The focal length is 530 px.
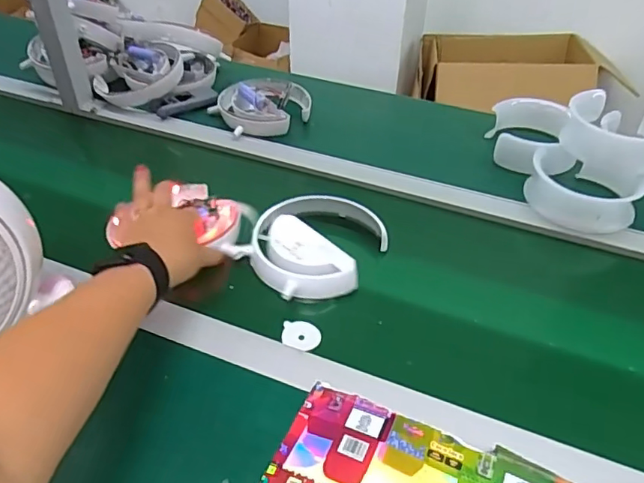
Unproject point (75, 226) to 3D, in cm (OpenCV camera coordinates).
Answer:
(-38.5, -2.4, 82.9)

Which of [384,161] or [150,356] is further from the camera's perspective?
[384,161]

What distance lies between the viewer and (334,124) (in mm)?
1072

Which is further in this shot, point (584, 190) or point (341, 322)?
point (584, 190)

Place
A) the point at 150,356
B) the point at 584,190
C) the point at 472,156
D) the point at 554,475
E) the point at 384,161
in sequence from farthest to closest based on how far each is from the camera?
the point at 384,161 → the point at 472,156 → the point at 584,190 → the point at 150,356 → the point at 554,475

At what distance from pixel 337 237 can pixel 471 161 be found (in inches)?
16.55

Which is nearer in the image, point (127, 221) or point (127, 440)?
point (127, 440)

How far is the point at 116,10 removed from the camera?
91.9 cm

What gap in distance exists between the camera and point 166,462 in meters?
0.446

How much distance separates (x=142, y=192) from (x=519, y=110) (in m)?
0.568

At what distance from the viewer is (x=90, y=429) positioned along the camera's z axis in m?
0.477

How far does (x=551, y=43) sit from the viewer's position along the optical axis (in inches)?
72.70

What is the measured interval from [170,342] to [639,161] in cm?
63.3

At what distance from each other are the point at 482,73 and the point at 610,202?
106.7 cm

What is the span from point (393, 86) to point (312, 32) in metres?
0.345

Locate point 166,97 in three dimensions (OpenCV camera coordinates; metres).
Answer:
(-0.256, -0.237, 0.876)

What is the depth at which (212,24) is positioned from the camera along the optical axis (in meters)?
2.081

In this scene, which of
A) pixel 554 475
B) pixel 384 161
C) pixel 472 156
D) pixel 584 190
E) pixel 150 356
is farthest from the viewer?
pixel 384 161

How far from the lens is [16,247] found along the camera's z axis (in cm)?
45.6

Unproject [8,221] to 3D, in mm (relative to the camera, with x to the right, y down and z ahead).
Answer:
(-264, -17, 447)

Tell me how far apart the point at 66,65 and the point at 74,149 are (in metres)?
0.132

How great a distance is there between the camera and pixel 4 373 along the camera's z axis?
1.020ft

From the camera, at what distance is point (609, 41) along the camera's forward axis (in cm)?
199.3
